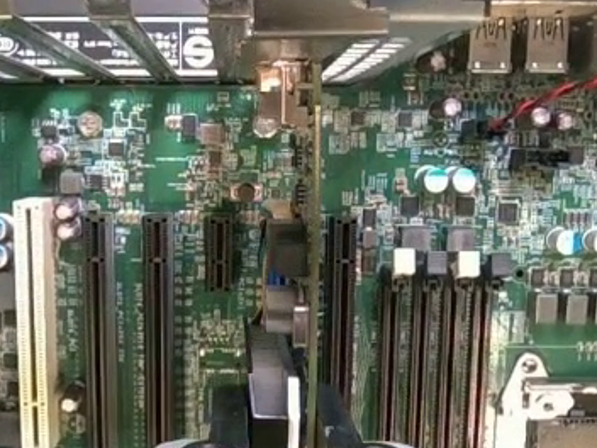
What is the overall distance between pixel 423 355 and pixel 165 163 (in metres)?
0.110

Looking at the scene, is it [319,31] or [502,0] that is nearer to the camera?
[319,31]

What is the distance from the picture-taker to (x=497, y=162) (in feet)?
0.761

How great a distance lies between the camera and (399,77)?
22.5 cm

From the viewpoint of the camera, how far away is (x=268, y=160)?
0.737ft

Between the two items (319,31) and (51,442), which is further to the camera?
(51,442)

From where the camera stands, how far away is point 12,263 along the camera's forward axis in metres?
0.215

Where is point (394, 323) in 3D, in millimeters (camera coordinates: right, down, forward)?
(32, 34, 232)

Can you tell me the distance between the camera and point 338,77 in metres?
0.197

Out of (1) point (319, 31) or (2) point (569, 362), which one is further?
(2) point (569, 362)

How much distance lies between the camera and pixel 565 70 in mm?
215

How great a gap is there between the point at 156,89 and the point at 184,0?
110 millimetres

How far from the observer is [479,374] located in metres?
0.237

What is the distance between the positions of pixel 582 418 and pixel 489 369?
37mm

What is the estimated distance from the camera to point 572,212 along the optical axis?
23.6 centimetres

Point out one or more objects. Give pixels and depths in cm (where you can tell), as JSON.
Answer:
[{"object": "green motherboard", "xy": [194, 155], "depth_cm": 22.2}, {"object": "gpu", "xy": [284, 328]}]

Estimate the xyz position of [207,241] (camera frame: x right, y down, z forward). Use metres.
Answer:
(-0.031, 0.006, 0.222)

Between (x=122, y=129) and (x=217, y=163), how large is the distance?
0.111 ft
